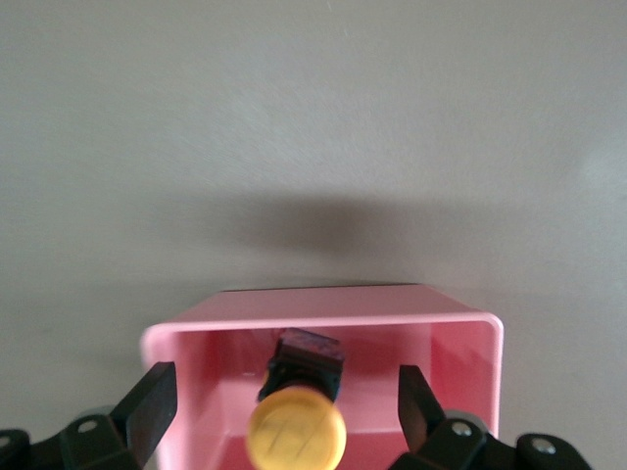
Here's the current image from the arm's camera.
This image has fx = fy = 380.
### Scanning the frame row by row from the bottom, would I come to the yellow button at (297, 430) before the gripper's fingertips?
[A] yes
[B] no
[A]

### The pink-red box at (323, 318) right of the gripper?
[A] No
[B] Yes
[B]

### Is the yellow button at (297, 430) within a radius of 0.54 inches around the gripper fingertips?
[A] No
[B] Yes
[A]

